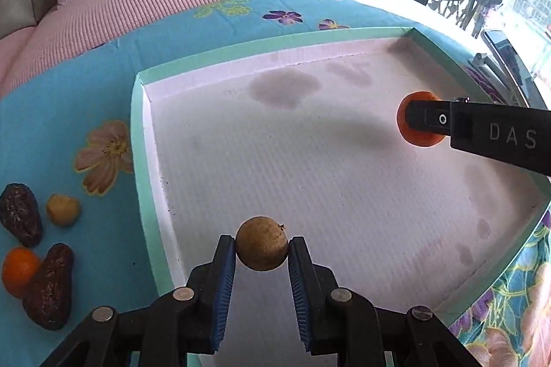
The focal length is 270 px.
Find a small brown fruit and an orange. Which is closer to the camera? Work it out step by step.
Small brown fruit: pixel (259, 242), depth ≈ 10.5 cm
Orange: pixel (416, 137), depth ≈ 15.1 cm
Depths: 10.5 < 15.1
Closer: small brown fruit
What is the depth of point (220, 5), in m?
0.32
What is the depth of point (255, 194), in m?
0.16
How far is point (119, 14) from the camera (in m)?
0.34
